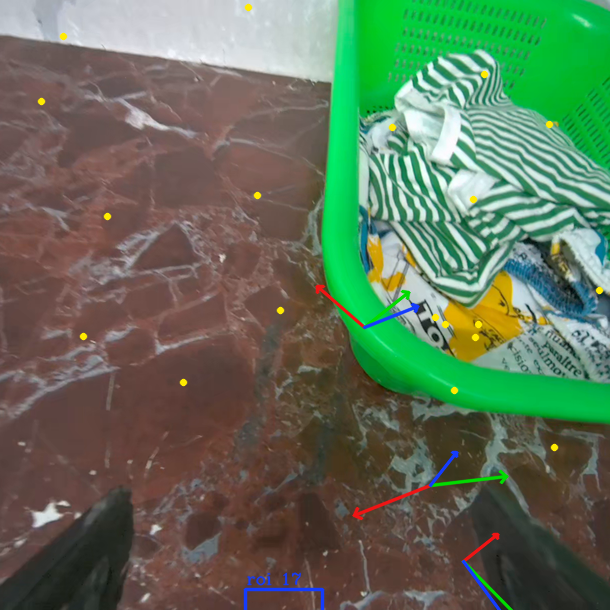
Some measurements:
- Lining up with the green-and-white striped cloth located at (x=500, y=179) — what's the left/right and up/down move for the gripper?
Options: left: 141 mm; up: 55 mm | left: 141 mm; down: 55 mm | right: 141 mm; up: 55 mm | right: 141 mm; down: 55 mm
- right: 141 mm; up: 55 mm
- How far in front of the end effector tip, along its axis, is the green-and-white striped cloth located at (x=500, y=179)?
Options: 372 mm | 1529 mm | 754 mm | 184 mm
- 184 mm
